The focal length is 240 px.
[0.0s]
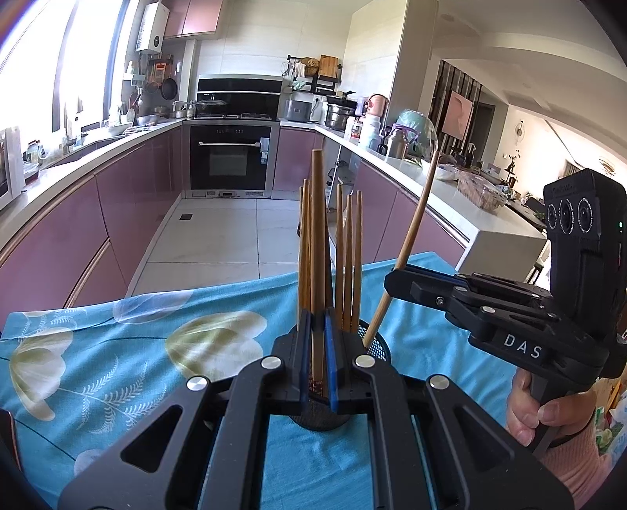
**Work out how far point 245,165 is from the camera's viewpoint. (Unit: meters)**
2.11

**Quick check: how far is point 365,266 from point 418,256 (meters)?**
0.16

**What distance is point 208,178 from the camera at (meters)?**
2.09

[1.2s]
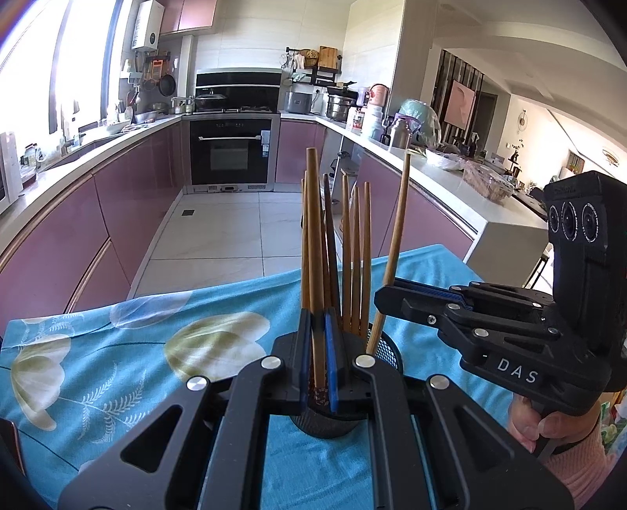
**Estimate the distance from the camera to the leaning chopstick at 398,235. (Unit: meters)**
0.15

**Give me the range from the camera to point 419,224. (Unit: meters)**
0.79

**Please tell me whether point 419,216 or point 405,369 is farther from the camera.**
point 419,216

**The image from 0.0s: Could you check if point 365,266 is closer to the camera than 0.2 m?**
no

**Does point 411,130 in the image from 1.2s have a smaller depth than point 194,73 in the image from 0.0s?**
yes

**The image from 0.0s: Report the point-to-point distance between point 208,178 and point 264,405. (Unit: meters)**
2.39

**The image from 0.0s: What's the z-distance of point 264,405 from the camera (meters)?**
0.06

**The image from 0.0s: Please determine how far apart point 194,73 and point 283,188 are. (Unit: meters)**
1.70

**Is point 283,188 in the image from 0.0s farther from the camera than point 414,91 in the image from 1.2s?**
yes

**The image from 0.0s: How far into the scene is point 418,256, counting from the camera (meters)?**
0.51

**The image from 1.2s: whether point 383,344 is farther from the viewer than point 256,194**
no

